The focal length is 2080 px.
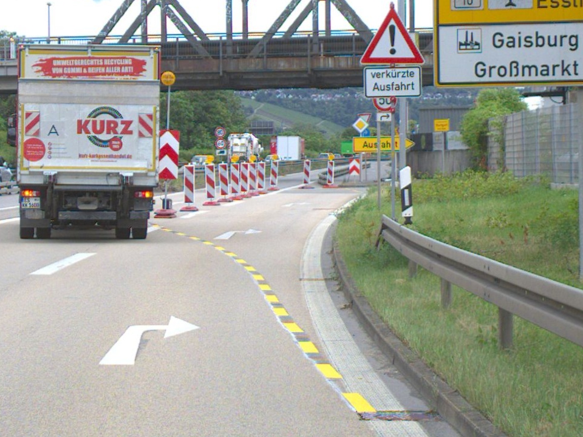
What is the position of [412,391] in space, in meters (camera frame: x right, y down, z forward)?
(0.83, 1.19, 14.51)

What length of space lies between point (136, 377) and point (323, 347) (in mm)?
2985

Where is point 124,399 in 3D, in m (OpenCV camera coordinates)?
(-1.11, 1.20, 13.84)

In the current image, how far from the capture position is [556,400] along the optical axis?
11.9 metres

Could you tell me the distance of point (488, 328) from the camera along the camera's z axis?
16.9 meters

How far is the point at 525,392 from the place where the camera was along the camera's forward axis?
12.3 metres

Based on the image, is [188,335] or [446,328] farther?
[188,335]

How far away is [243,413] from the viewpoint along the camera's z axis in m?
13.2

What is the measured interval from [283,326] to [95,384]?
5576 mm

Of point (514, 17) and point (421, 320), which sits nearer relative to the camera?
point (421, 320)

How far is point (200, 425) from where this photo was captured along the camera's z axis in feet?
41.3

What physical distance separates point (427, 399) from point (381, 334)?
503 cm

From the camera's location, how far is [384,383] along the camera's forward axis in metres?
15.1

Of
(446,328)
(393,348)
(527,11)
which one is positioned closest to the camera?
(446,328)

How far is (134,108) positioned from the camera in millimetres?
36472

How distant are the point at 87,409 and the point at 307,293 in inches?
452

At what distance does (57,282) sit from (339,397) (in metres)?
12.2

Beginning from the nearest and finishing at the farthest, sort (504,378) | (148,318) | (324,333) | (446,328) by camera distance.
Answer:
(504,378) < (446,328) < (324,333) < (148,318)

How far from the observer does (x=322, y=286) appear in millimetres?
25893

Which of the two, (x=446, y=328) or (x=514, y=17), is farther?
(x=514, y=17)

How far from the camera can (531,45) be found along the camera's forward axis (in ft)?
77.5

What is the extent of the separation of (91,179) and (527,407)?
82.2ft

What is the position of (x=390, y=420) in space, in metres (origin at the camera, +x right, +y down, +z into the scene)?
(0.61, 1.25, 12.94)
